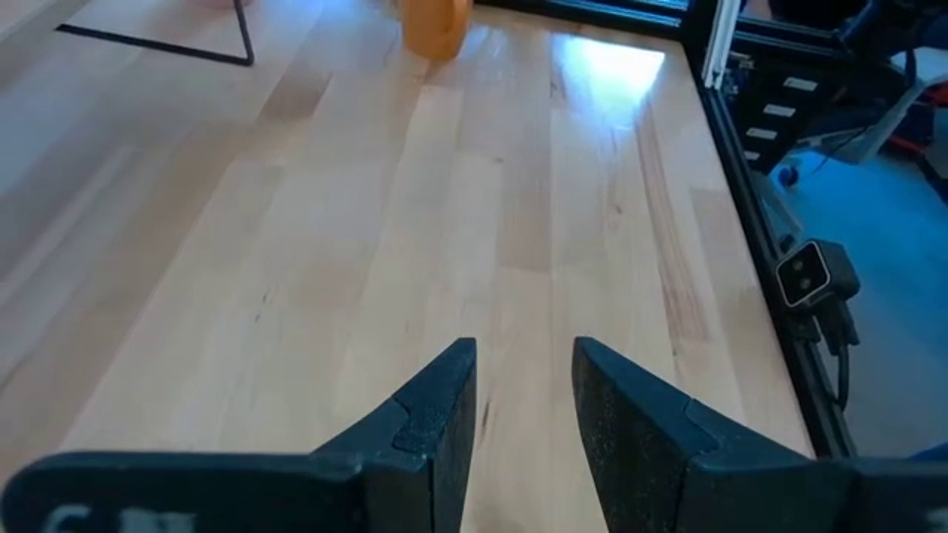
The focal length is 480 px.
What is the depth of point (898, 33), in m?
0.665
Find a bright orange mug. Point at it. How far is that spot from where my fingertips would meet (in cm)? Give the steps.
Where the fingertips would meet: at (522, 355), depth ≈ 11.0 cm
Bright orange mug: at (439, 27), depth ≈ 52.2 cm
Ahead = object depth − fingertip depth = 52.2 − 11.0 = 41.2 cm
Right of the fingertips ≈ -5.3 cm
Down from the fingertips ≈ -28.7 cm
Distance = √(ahead² + right² + down²) = √(41.2² + (-5.3)² + (-28.7)²) = 50.5 cm
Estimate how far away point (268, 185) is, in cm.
40.5
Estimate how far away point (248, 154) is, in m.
0.423
